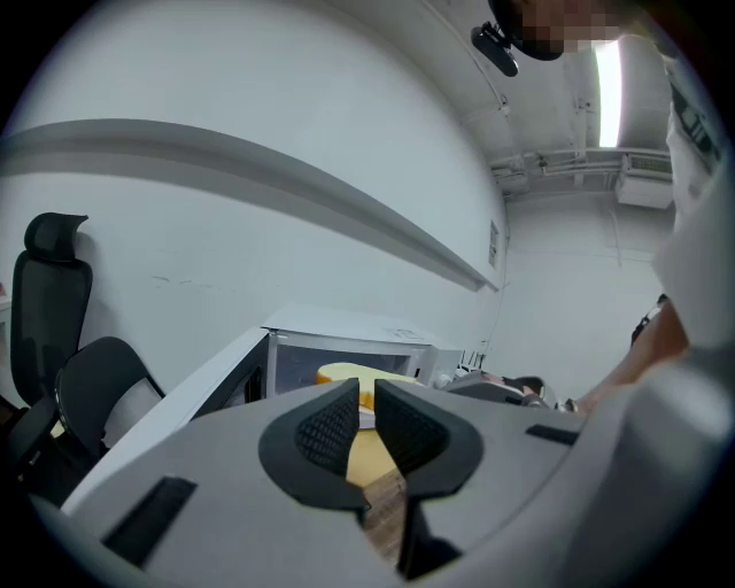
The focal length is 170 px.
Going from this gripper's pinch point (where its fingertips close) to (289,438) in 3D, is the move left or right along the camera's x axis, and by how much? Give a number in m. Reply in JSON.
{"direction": "left", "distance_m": 0.035}

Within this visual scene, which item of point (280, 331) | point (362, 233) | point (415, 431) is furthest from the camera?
point (362, 233)

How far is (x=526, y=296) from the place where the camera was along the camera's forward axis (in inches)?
82.12

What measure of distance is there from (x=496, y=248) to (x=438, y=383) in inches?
98.12

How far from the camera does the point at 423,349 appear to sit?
1.255 feet

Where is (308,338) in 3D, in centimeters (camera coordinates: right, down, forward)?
(-10.8, 8.2, 30.6)

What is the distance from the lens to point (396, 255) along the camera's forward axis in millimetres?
1093

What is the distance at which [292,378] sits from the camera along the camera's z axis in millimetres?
465

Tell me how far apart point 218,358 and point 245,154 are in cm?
73.0

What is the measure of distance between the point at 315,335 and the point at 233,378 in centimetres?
17.0

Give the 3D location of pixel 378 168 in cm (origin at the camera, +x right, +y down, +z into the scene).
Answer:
(5.7, -60.7, 72.5)

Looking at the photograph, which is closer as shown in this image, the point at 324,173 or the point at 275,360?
the point at 275,360

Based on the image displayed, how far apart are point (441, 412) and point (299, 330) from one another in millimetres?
288

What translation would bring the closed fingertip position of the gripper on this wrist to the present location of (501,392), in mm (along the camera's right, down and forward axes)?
(127, 45, 24)

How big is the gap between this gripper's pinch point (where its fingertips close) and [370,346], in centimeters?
23.9

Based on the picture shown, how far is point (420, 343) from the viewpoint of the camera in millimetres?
376

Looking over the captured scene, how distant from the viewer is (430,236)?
3.398 ft

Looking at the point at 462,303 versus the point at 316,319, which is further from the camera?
the point at 462,303

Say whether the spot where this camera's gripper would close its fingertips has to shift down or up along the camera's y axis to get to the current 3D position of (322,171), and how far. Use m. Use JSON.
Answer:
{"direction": "up", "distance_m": 0.525}

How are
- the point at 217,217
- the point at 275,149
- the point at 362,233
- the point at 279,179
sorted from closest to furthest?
1. the point at 275,149
2. the point at 217,217
3. the point at 279,179
4. the point at 362,233

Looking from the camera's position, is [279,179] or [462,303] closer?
[279,179]

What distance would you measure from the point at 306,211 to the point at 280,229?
0.141 meters

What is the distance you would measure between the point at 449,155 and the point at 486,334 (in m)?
2.444

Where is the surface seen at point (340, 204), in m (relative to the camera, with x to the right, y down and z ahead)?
(-0.131, -0.449, 0.809)

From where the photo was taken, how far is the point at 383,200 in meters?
0.765

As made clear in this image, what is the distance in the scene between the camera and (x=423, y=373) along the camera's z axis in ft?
1.248

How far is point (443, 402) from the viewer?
6.9 cm
